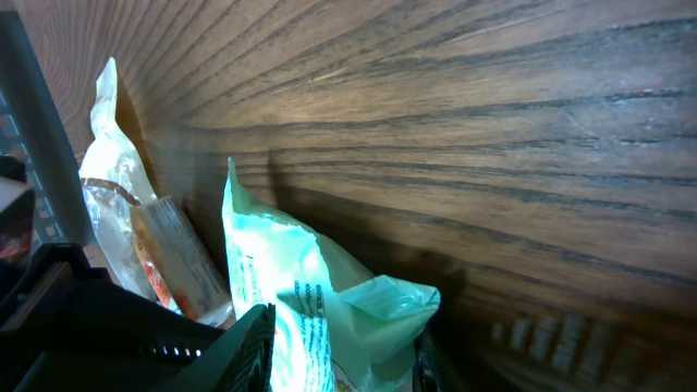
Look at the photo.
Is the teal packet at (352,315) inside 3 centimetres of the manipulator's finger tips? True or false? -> True.
